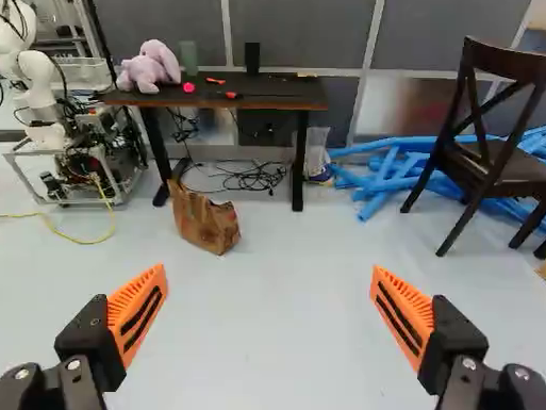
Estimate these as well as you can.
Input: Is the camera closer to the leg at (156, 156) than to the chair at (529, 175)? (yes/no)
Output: no
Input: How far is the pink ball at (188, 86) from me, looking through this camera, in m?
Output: Approximately 1.267 meters.
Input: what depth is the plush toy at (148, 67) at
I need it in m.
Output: 1.202 meters from the camera.
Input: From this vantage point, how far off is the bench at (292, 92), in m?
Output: 1.303 meters or so.
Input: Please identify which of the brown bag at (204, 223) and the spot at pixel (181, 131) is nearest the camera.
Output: The brown bag at (204, 223) is the nearer one.
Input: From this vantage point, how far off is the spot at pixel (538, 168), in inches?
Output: The depth is 43.5 inches.
